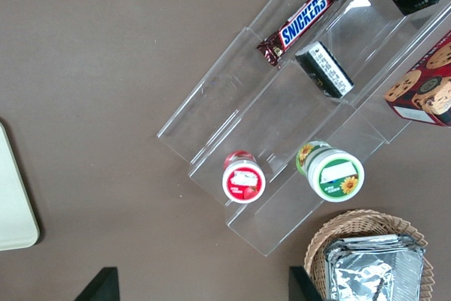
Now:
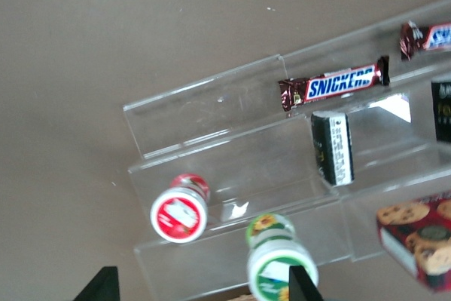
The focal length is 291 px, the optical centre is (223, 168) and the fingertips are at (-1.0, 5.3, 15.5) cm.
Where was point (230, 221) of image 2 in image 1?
[279, 168]
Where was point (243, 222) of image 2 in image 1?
[290, 163]
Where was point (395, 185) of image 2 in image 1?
[389, 67]
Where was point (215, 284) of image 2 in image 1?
[296, 217]
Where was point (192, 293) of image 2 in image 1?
[283, 234]
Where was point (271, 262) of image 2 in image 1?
[323, 170]
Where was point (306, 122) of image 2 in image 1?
[294, 64]
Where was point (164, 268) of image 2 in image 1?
[254, 226]
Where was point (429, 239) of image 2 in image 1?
[427, 91]
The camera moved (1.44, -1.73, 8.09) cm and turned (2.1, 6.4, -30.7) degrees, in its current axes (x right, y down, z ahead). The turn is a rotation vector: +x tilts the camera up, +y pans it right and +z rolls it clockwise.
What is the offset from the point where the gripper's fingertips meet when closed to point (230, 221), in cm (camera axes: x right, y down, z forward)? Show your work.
Match in image 1: (279, 168)
Lens distortion: small
With the camera's turn undone = (279, 168) rotated by (-2.1, -6.4, 30.7) degrees = (237, 198)
Shift in y = 198 - 221 = -23 px
Pixels from centre = 198 - 168 = 30 px
Depth = (focal length × move down - pixels from centre × move ahead) / shift = (291 × (-1.73) - 30 × 8.09) / (-23) = (-503.43 - 242.7) / (-23) = -746.13 / (-23) = 32.4 cm
Right of the camera = (x - centre x) × depth / focal length = (230 - 223) × 32.4 / 291 = 0.8 cm
Down from the camera = (y - centre y) × depth / focal length = (221 - 168) × 32.4 / 291 = 5.9 cm
From the fingertips = (right, down, depth) - fingertips = (0.8, 5.9, 32.4) - (-1.0, 5.3, 15.5) = (1.8, 0.6, 16.9) cm
Would the fingertips close on that exact spot? no
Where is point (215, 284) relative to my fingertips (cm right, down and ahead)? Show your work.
Match in image 1: (296, 217)
Lens distortion: small
With the camera's turn undone = (296, 217) rotated by (-2.1, -6.4, 30.7) degrees = (227, 249)
Shift in y = 249 - 284 = -35 px
Pixels from centre = 249 - 168 = 81 px
Depth = (focal length × move down - pixels from centre × move ahead) / shift = (291 × (-1.73) - 81 × 8.09) / (-35) = (-503.43 - 655.29) / (-35) = -1158.72 / (-35) = 33.1 cm
Right of the camera = (x - centre x) × depth / focal length = (215 - 223) × 33.1 / 291 = -0.9 cm
Down from the camera = (y - centre y) × depth / focal length = (284 - 168) × 33.1 / 291 = 13.2 cm
From the fingertips = (right, down, depth) - fingertips = (-0.9, 13.2, 33.1) - (-1.0, 5.3, 15.5) = (0.1, 7.9, 17.6) cm
Would the fingertips close on that exact spot? no
